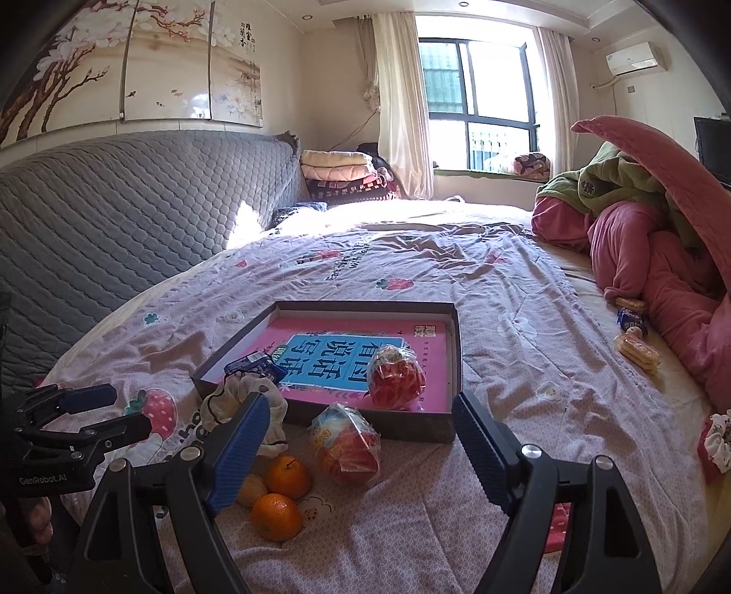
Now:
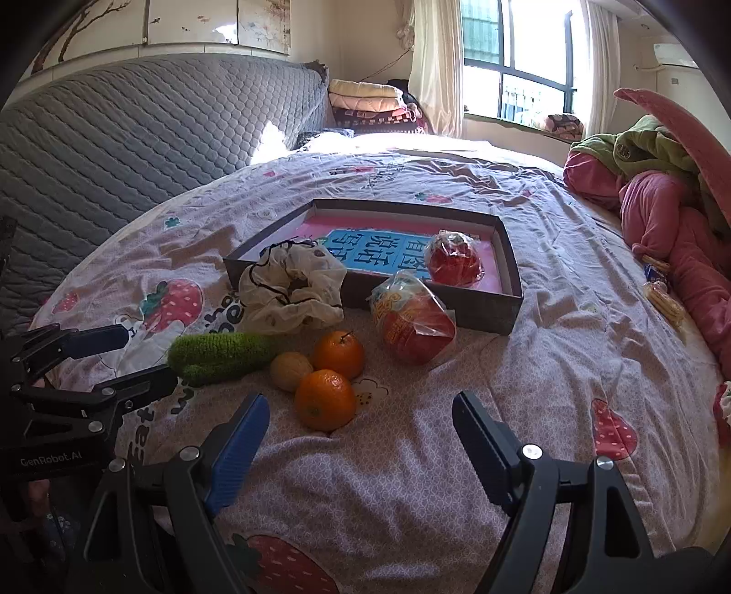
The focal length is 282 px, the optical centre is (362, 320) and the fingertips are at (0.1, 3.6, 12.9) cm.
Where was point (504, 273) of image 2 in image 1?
[451, 376]
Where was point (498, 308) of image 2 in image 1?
[435, 424]
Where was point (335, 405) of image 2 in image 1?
[282, 525]
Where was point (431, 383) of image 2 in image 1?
[367, 502]
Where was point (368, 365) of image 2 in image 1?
[314, 484]
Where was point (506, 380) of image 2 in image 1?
[440, 494]
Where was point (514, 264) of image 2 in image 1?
[459, 366]
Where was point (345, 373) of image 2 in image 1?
[291, 495]
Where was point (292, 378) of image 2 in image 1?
[248, 498]
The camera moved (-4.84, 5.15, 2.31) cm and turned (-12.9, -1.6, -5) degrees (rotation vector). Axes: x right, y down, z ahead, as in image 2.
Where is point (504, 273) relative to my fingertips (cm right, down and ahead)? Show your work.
Match in image 1: (451, 376)
Lens distortion: too large to triangulate
Estimated depth ≈ 27.1 cm
Right of the camera ≈ 15.1 cm
Down from the camera ≈ -4.9 cm
From the fingertips = (right, down, depth) − fingertips = (15.1, -4.9, 27.1) − (0.1, 3.6, 12.9) = (15.0, -8.5, 14.2) cm
If I closed now, would that point be between the fingertips? no
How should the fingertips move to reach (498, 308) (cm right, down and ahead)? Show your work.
Match in image 1: (435, 424)
Lens distortion: too large to triangulate
Estimated depth ≈ 20.9 cm
Right of the camera ≈ 11.0 cm
Down from the camera ≈ -0.9 cm
From the fingertips = (right, down, depth) − fingertips = (11.0, -0.9, 20.9) − (0.1, 3.6, 12.9) = (10.9, -4.5, 8.0) cm
If I closed now, would that point be between the fingertips? no
